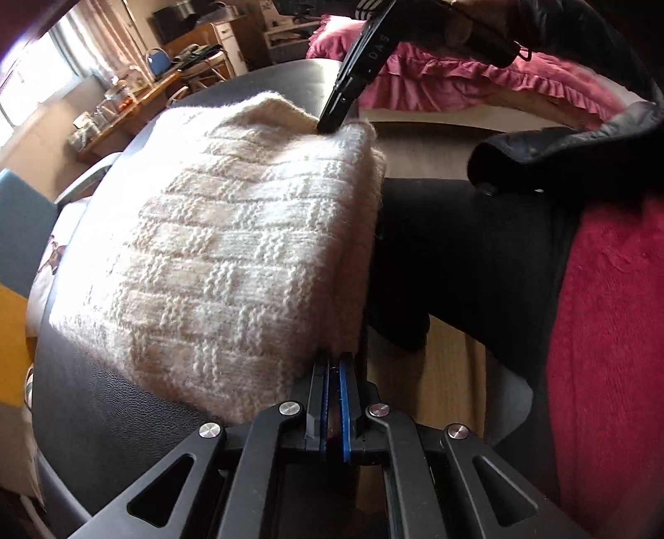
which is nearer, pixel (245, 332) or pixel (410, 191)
Pixel (245, 332)
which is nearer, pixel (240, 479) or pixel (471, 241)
Pixel (240, 479)
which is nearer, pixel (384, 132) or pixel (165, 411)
Pixel (165, 411)
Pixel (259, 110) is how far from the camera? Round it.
17 centimeters
